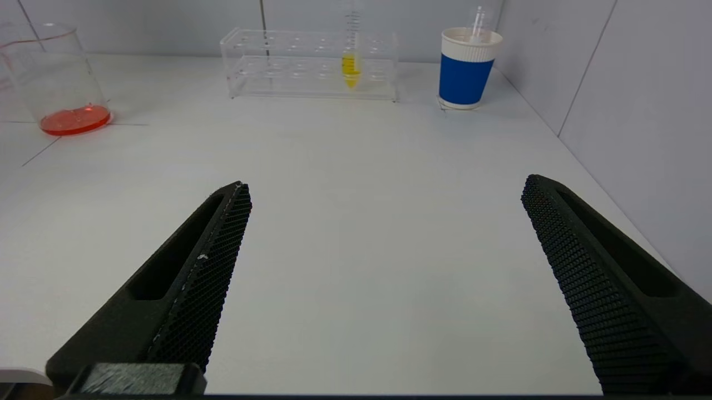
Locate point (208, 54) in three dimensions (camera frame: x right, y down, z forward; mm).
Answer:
(-271, -271, 650)

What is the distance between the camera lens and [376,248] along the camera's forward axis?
0.956 feet

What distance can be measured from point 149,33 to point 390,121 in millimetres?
476

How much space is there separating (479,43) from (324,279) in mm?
345

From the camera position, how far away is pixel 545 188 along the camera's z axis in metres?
0.11

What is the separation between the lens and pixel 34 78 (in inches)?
14.65

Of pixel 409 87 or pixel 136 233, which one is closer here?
pixel 136 233

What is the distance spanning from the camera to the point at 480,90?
1.601ft

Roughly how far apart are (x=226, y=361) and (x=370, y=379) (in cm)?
8.6

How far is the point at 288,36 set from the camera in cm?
63.2

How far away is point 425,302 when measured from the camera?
0.827ft

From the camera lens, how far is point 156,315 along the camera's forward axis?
71mm

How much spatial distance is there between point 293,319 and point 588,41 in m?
0.42

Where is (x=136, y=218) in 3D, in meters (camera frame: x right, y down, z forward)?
(-0.192, 0.012, 0.310)

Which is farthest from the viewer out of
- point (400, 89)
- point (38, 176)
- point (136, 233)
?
point (400, 89)

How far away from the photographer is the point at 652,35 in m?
0.31

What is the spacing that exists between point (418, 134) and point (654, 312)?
15.25 inches

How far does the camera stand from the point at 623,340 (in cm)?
7.5

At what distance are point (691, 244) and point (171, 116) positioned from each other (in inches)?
21.37

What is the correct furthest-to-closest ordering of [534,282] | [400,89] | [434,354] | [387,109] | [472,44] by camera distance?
1. [400,89]
2. [387,109]
3. [472,44]
4. [534,282]
5. [434,354]

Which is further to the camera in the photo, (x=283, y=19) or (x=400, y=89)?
(x=283, y=19)

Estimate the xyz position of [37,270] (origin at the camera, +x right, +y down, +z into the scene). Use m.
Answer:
(-0.236, 0.049, 0.263)
